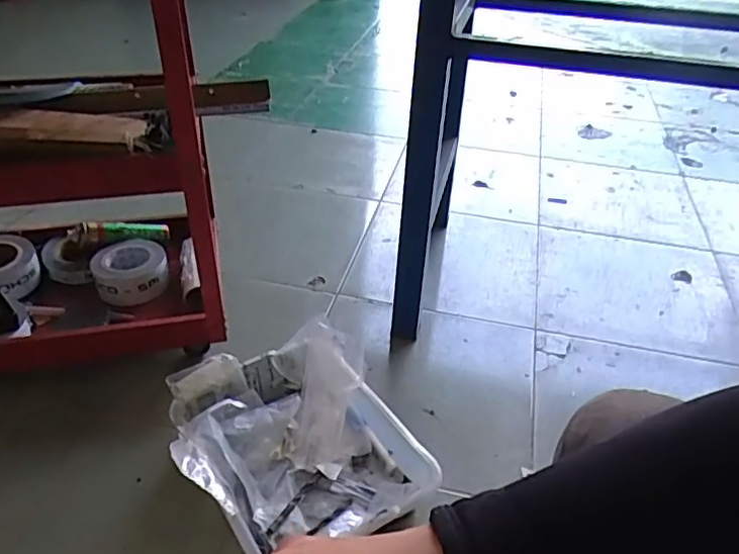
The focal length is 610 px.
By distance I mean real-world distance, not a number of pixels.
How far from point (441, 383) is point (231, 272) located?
1.738 feet

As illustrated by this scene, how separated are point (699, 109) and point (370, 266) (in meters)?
1.60

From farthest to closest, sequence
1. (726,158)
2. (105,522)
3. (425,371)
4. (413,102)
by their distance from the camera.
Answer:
(726,158) → (425,371) → (413,102) → (105,522)

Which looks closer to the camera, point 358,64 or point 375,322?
point 375,322

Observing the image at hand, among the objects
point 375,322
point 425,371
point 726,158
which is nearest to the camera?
point 425,371

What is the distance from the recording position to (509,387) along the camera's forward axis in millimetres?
1078

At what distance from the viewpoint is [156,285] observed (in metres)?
1.12

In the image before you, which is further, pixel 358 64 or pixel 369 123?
pixel 358 64

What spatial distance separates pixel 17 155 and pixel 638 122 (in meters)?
2.01

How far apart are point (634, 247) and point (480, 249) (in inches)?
14.56

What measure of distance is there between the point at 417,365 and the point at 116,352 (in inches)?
20.78

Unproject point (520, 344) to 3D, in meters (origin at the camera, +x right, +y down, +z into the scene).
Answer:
(0.292, 0.130, 1.179)

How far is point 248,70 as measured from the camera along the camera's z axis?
254.9 centimetres

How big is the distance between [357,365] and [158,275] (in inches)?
16.88

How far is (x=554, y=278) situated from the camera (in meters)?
1.35

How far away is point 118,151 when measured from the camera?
830mm

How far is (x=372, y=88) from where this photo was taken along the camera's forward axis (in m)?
2.43

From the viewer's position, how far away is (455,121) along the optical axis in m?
1.10

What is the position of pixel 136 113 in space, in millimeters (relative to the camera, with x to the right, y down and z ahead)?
(-356, -250, 931)

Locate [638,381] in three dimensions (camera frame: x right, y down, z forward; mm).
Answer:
(493, 192, 1114)

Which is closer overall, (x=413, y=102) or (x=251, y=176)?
(x=413, y=102)

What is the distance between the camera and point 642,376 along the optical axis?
1123 millimetres

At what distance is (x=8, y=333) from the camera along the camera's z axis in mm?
986
